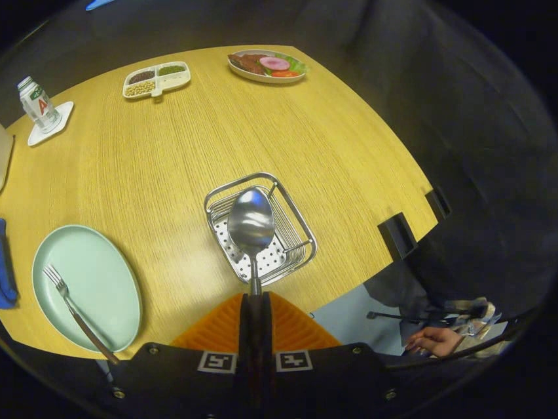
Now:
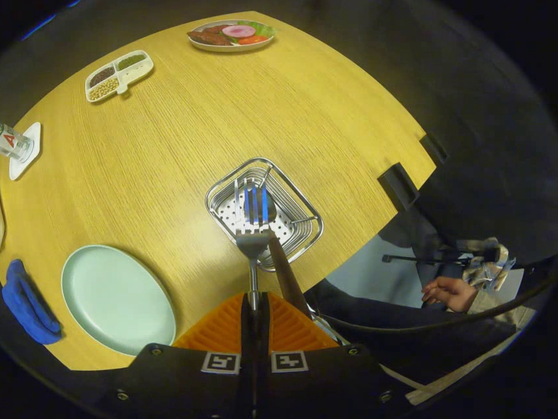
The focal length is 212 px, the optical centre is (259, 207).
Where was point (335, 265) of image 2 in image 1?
[321, 303]
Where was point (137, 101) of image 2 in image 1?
[166, 108]
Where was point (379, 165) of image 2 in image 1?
[381, 213]
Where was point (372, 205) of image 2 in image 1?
[368, 250]
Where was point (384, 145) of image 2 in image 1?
[390, 194]
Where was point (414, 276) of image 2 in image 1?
[396, 334]
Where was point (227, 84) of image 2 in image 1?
[253, 112]
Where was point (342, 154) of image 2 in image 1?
[346, 195]
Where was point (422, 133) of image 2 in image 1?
[429, 188]
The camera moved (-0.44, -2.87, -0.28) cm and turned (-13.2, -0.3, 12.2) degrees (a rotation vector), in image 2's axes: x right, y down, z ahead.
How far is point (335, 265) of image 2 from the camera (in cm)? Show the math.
In image 1: (321, 303)
Lens distortion: too large to triangulate
Estimated depth: about 28.0 cm
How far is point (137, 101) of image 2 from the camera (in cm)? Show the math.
In image 1: (166, 108)
Lens distortion: too large to triangulate
Estimated depth: about 29.7 cm
